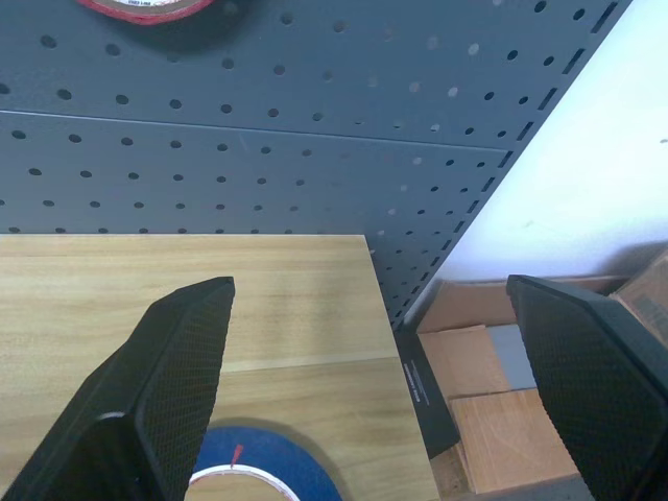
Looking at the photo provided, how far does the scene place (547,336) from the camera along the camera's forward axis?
0.278ft

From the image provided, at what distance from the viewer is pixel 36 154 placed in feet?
0.711

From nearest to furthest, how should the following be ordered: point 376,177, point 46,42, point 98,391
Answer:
point 98,391 → point 46,42 → point 376,177

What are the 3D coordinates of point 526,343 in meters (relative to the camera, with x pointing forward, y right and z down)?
(0.094, 0.046, 0.022)

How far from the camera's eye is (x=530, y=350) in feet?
0.301

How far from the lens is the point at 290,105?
21.7cm

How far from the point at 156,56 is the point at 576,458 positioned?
209 millimetres

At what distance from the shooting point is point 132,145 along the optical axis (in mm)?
221

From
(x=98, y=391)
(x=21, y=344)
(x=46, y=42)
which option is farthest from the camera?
(x=21, y=344)

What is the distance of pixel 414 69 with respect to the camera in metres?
0.212

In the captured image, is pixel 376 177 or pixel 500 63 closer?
pixel 500 63

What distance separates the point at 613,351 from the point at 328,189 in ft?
0.725

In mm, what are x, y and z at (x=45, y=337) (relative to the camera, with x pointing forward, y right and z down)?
(222, -154, 48)

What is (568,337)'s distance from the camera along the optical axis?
7.8 cm

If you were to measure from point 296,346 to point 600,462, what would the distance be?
190 millimetres

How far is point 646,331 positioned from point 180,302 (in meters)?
0.083

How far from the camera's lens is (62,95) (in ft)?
0.635

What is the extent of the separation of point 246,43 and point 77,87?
3.27 inches

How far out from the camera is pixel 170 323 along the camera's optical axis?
0.240 feet

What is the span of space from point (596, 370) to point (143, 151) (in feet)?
0.744

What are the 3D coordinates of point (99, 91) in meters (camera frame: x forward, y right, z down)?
(0.195, -0.109, -0.076)

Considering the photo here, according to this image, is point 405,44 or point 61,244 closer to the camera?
point 405,44

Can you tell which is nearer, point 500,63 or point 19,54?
point 19,54
